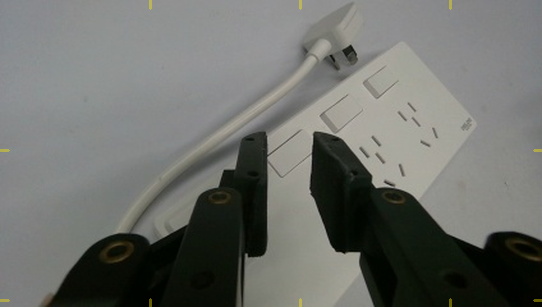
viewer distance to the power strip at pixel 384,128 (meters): 0.172
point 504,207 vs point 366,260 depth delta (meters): 0.142
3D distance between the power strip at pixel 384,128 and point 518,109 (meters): 0.194
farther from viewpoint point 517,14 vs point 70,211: point 517,14
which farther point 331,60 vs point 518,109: point 518,109
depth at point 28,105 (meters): 0.143
